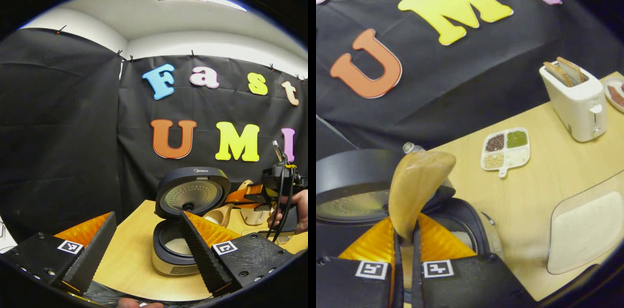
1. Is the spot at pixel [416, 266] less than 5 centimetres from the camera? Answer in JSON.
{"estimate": false}
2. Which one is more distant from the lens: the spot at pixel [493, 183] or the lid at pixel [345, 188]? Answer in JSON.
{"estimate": "spot at pixel [493, 183]"}
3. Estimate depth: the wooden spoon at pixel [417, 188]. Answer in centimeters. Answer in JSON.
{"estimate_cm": 8.9}
